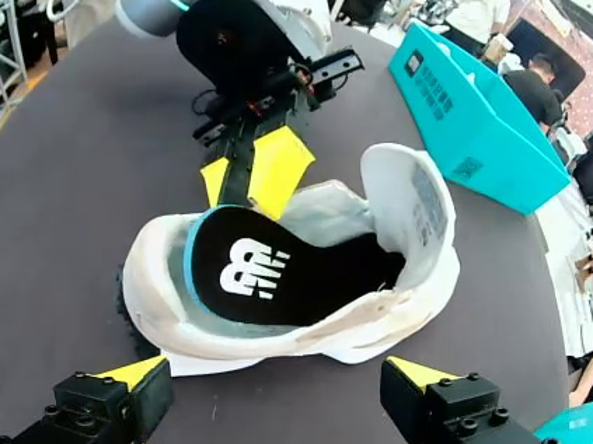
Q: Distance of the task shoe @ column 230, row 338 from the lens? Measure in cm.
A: About 13.4 cm.
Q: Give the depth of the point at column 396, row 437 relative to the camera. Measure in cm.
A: About 20.2 cm.
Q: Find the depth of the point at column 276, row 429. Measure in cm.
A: About 18.3 cm.
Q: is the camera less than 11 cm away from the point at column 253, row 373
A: No.
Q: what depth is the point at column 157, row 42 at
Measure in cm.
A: About 40.6 cm.
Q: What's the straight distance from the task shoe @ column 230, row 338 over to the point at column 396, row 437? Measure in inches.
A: About 7.7 in.
